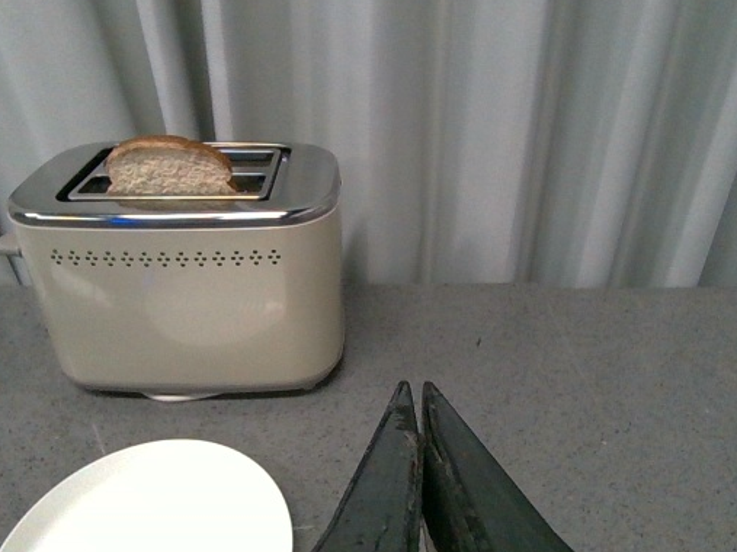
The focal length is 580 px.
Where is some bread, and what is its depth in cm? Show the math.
Location: (166, 164)
Edge pixels: (105, 165), (230, 165)
Size in the image = 230 - 105 = 125 px
Actual size ≈ 9.1 cm
Depth = focal length · actual size / size in the image = 580 · 9.1 / 125 = 42.2 cm
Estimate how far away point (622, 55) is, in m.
0.551
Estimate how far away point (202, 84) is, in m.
0.592
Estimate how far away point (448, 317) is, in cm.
61.9
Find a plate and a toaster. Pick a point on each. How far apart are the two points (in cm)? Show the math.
Plate: at (172, 522), depth ≈ 40.0 cm
Toaster: at (175, 297), depth ≈ 44.1 cm
Difference in the image plane ≈ 15.5 cm
Depth difference = 44.1 - 40.0 = 4.1 cm
Straight-line distance = √(difference in the image plane² + depth difference²) = √(15.5² + 4.1²) = 16.0 cm
